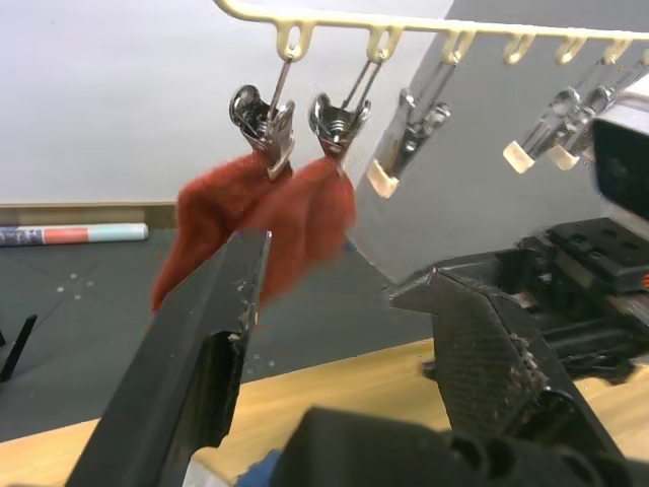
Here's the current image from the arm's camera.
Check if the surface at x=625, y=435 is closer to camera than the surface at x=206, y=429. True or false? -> false
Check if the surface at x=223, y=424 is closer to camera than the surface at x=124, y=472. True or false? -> false
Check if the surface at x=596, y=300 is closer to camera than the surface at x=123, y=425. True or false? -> false
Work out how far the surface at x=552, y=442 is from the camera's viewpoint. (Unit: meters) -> 0.061 meters
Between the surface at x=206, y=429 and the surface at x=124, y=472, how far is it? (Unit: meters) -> 0.020 meters
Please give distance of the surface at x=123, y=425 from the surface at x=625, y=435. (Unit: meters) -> 0.421 meters
